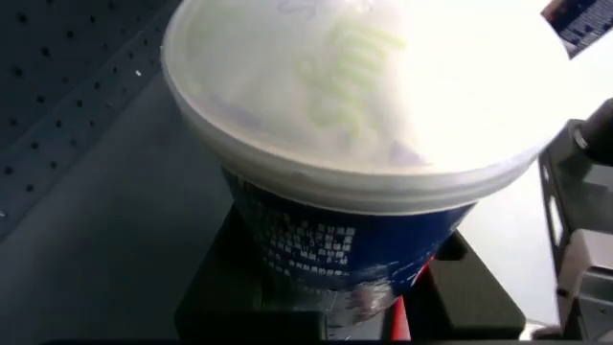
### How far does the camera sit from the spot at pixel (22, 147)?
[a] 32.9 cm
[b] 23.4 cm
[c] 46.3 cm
[b] 23.4 cm

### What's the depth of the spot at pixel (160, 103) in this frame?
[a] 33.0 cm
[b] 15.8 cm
[a] 33.0 cm

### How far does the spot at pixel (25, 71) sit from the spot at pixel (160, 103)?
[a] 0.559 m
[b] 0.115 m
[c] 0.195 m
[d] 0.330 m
[b] 0.115 m

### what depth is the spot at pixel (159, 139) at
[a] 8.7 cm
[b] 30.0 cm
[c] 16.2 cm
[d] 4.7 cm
[b] 30.0 cm

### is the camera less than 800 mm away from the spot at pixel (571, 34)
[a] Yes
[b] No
[a] Yes

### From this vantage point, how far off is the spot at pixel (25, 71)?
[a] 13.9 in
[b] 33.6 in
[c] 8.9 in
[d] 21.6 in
[c] 8.9 in

